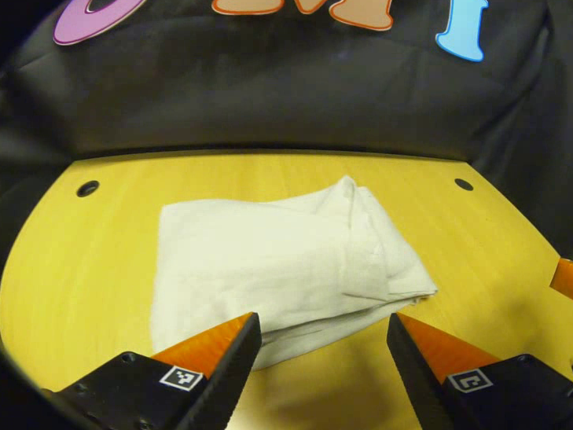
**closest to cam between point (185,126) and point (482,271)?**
It looks like point (482,271) is nearer.

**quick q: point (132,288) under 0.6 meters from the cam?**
yes

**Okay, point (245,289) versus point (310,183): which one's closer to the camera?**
Point (245,289) is in front.

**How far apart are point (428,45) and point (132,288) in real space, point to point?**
Straight line: 0.667 meters.

